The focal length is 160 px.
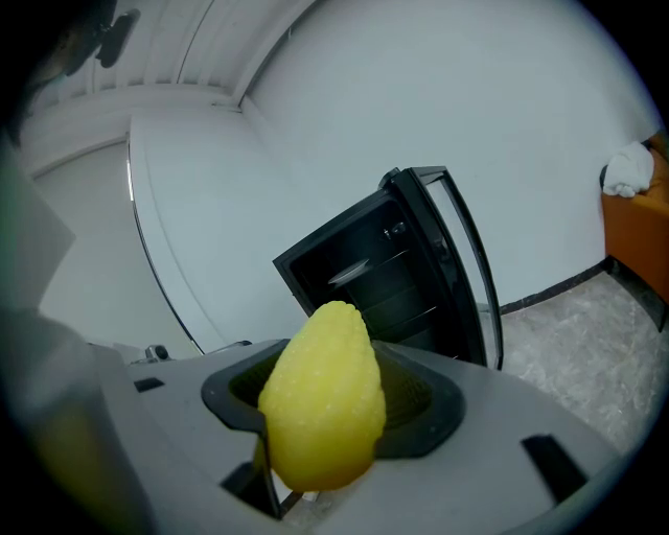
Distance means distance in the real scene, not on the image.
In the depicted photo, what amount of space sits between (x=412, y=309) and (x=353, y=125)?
1.11 metres

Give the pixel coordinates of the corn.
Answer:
(322, 395)

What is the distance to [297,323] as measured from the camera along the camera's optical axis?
2.699ft

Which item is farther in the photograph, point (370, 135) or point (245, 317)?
point (370, 135)

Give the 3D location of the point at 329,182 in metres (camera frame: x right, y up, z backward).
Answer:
(-0.034, 0.574, -1.027)

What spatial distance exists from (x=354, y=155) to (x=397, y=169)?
2.528 feet

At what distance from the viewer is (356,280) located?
0.71 meters

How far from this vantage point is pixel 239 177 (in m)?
0.88

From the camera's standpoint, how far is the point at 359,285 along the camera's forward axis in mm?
715

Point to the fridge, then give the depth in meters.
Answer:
[392,274], 0.669 meters

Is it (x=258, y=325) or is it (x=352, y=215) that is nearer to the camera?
(x=352, y=215)

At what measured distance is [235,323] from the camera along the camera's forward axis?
614 mm

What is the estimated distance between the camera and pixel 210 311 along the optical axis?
21.86 inches

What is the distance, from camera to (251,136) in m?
1.06

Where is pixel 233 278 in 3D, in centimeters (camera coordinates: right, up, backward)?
(-48.2, -6.7, -67.7)

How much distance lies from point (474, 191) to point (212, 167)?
5.037ft

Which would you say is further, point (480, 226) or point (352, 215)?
point (480, 226)

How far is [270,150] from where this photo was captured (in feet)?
3.66

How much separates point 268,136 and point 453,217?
4.873ft
